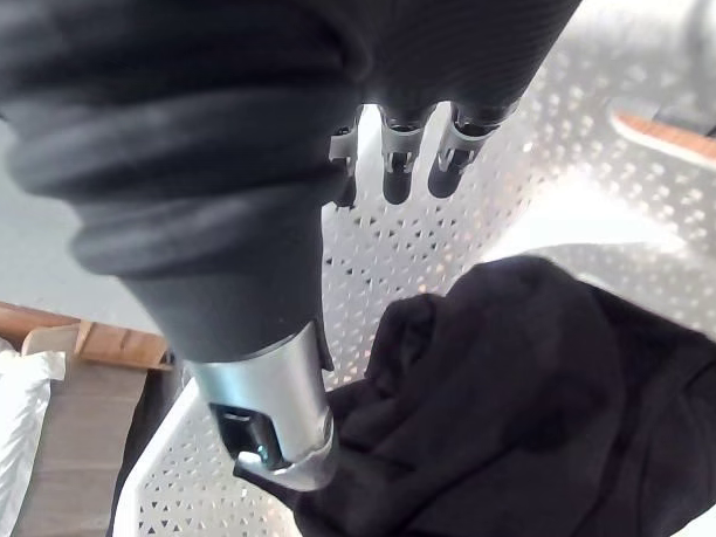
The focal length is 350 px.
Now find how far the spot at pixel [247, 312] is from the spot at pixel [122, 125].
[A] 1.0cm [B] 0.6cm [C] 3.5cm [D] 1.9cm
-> [C] 3.5cm
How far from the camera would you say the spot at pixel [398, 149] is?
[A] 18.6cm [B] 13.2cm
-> [B] 13.2cm
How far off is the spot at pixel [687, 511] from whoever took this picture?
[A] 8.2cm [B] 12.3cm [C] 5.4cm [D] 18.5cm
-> [B] 12.3cm
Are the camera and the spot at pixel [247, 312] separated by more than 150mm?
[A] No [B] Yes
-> [A] No
